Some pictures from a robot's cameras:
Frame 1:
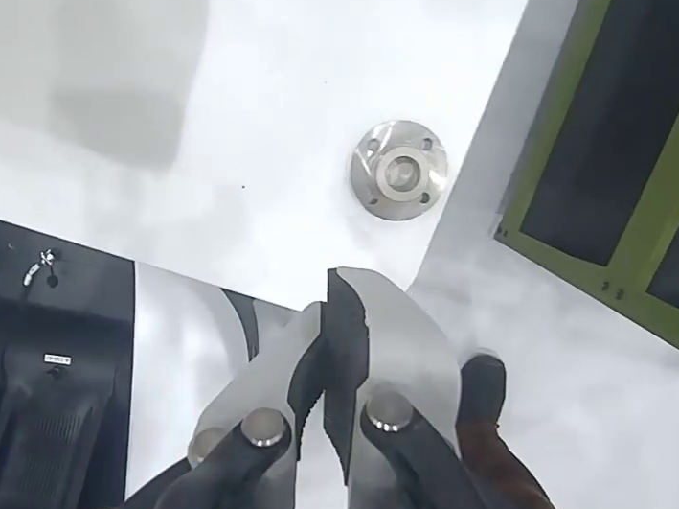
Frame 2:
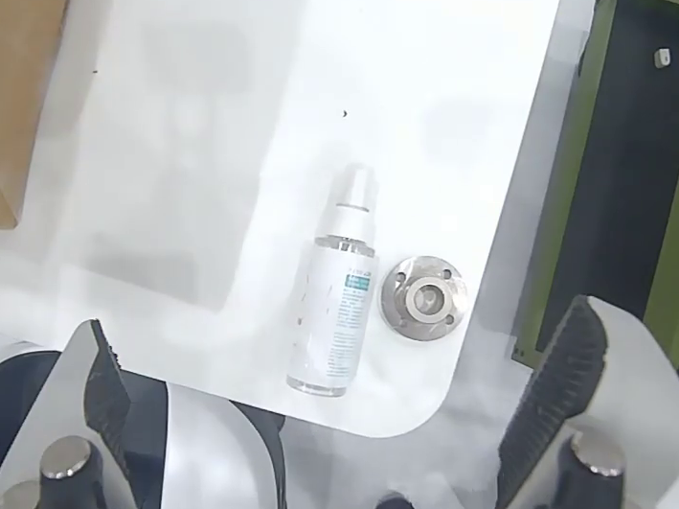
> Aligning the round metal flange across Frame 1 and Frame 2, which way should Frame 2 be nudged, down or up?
up
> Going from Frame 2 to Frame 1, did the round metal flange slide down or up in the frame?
up
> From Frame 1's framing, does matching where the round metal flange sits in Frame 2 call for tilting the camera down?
no
